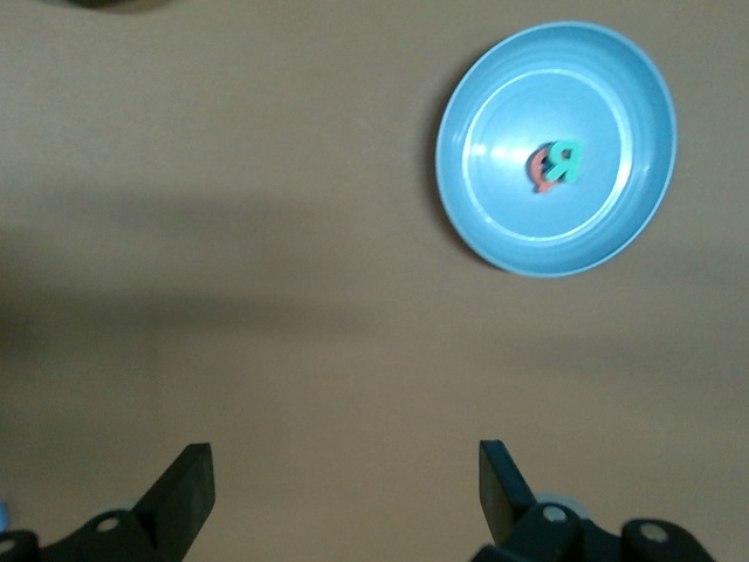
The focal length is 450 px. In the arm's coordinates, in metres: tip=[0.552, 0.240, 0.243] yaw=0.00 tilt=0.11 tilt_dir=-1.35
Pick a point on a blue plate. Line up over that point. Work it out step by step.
Blue plate: at (557, 135)
Where the gripper would land: (355, 289)
Offset right in the image ≈ 0.172 m
Offset up in the image ≈ 0.131 m
Image right, in the arm's axes = (cos(yaw), sin(yaw)) = (cos(0.00), sin(0.00)) = (1.000, 0.000)
Image up, in the arm's axes = (-sin(yaw), cos(yaw)) = (0.000, 1.000)
Move = offset right × image right + offset up × image up = 0.172 × (1.000, 0.000) + 0.131 × (0.000, 1.000) = (0.172, 0.131) m
Goal = tip + move = (0.552, 0.240) + (0.172, 0.131) = (0.724, 0.371) m
Length of the move = √(0.172² + 0.131²) = 0.216 m
Lined up already (within 0.02 m)? 0.216 ≥ 0.02, so no
